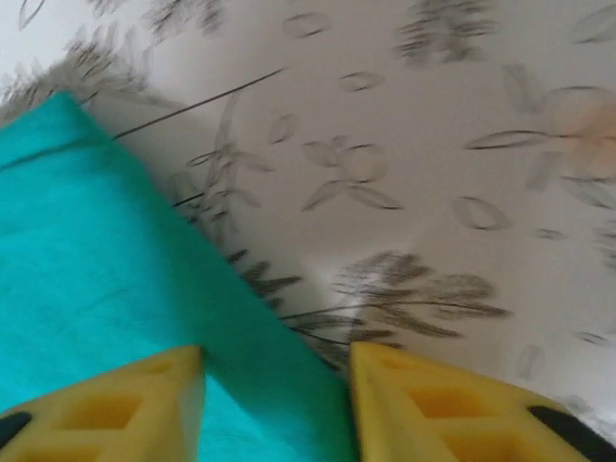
[request] From where this photo was taken, how far away is the green fabric at (65,274)? Give it in cm. Round it. Digits only.
[reply] 11
[request] Work out how far left or right the green fabric at (65,274) is from the claw. Give it in cm. Round it.
[reply] 5 left
